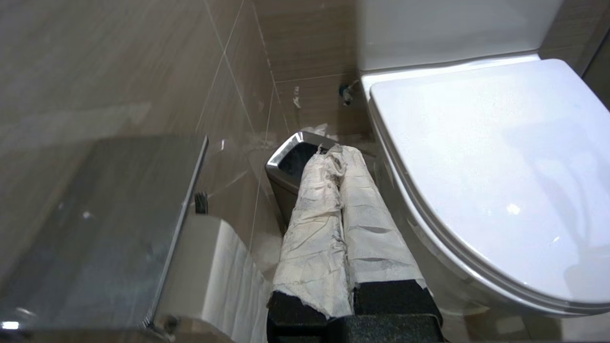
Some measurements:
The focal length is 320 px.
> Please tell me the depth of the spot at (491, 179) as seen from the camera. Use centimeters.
The estimated depth of the spot at (491, 179) from the camera is 50 centimeters.
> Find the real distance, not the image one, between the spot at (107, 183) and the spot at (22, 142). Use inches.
In the real scene, the spot at (107, 183) and the spot at (22, 142) are separated by 3 inches, point to point.
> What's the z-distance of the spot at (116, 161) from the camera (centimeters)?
In camera coordinates, the spot at (116, 161) has a depth of 28 centimeters.
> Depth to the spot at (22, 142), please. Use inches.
The estimated depth of the spot at (22, 142) from the camera is 9 inches.
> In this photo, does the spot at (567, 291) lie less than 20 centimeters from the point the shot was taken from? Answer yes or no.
No.
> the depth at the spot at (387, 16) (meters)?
In camera coordinates, the spot at (387, 16) has a depth of 0.66 meters.
